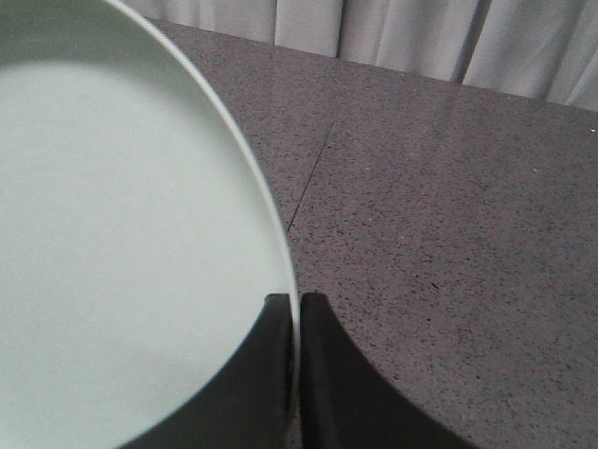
> If I'm looking through this camera, how far away is the spot at column 528, row 199? Measure in inches.
about 18.0 inches
> In this picture, how far from the camera is the spot at column 44, row 74? Measure in inches.
about 5.5 inches
> Work out how far the spot at column 59, row 428 is from the camera's viewpoint. Measure in inches.
about 6.1 inches
> need distance the spot at column 222, row 222 to the spot at column 59, row 428
Measure in inches.
about 3.6 inches
